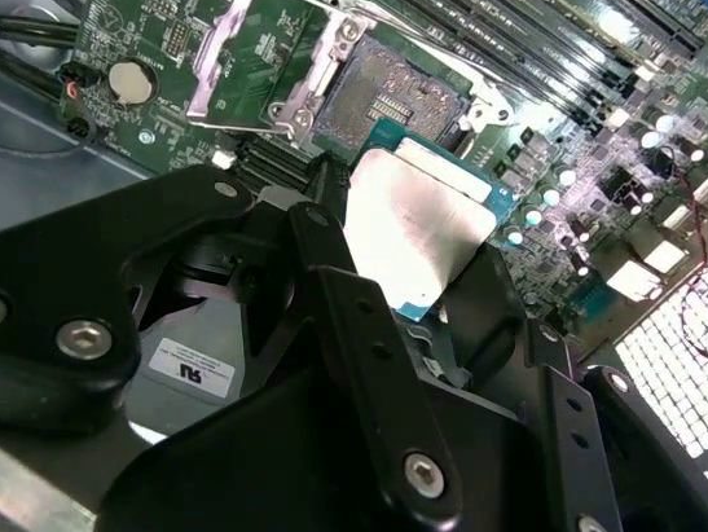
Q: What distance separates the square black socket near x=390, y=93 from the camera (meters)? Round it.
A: 0.24
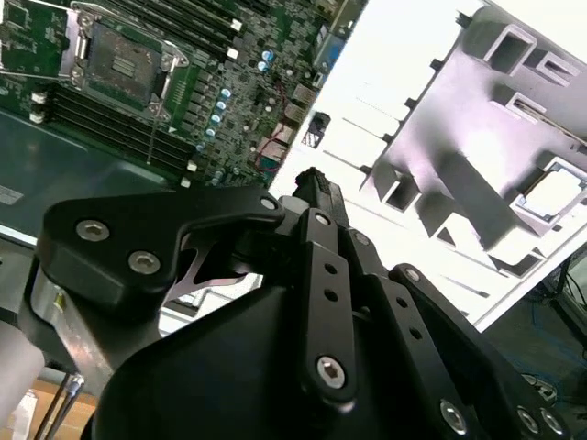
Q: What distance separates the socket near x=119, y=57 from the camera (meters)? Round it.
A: 0.32
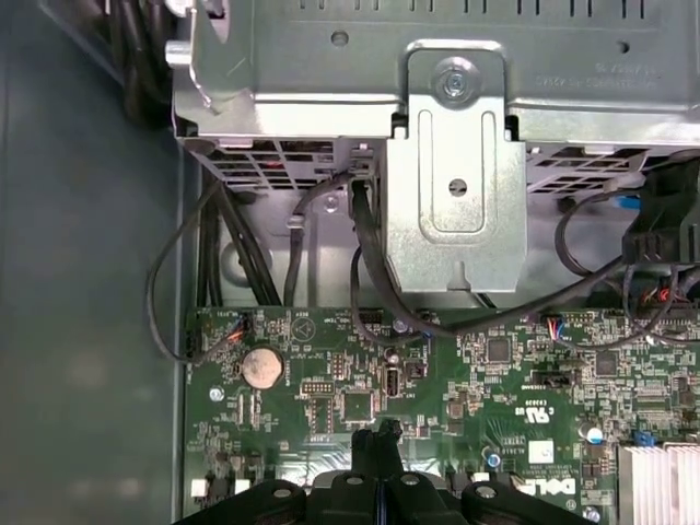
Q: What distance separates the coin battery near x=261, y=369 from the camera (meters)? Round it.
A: 0.22
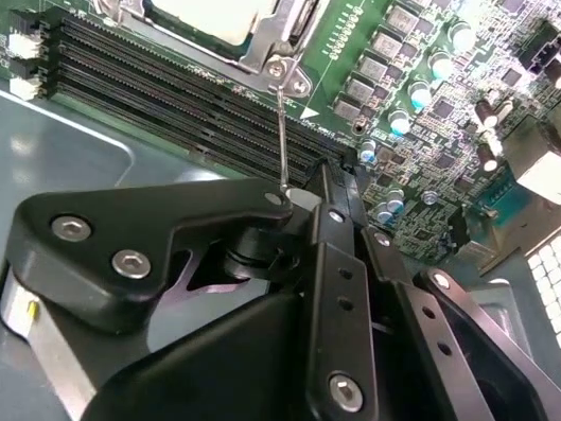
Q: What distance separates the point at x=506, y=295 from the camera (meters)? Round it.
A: 0.17
